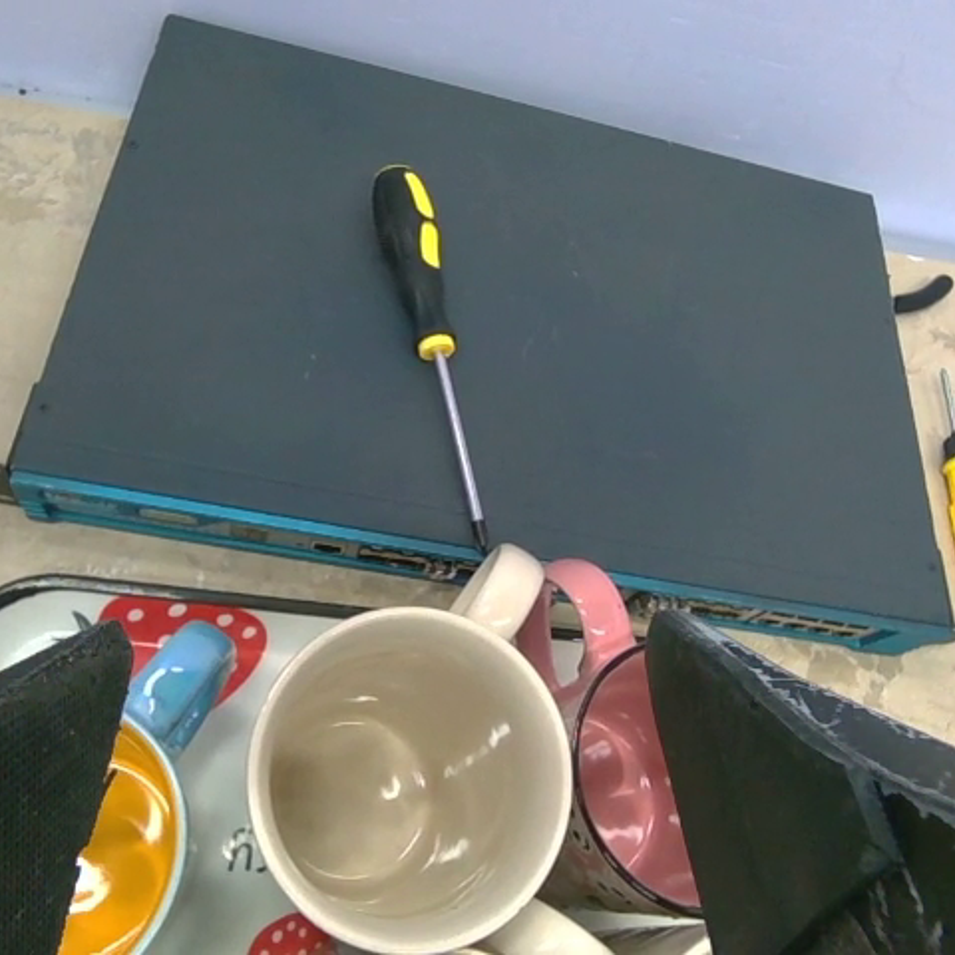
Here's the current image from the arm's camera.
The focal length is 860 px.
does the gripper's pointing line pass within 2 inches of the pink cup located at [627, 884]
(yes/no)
No.
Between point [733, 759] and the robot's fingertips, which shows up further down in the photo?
Point [733, 759].
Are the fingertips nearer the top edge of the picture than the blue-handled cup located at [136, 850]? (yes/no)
Yes.
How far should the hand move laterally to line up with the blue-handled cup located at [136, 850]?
Left: 7.7 centimetres.
